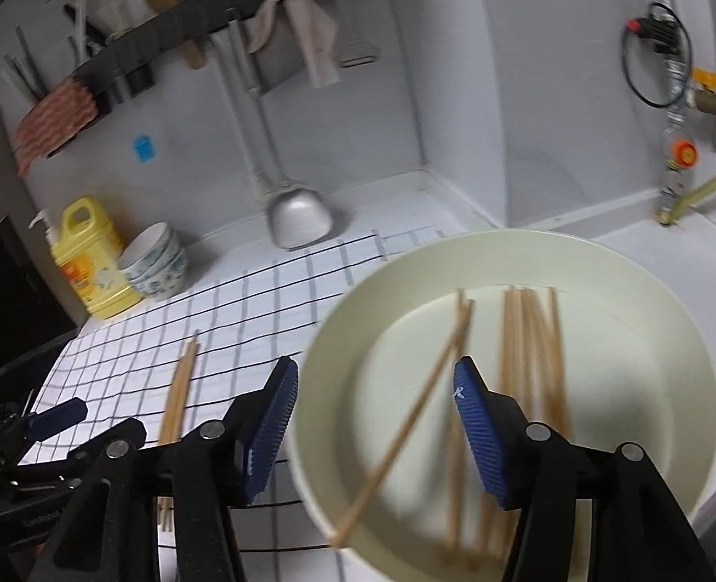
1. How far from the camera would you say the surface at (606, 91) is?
Around 248 mm.
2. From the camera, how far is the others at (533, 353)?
Around 236 mm.
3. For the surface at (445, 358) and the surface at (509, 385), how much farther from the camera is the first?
Around 38 mm.
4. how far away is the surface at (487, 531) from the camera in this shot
Around 148 mm.
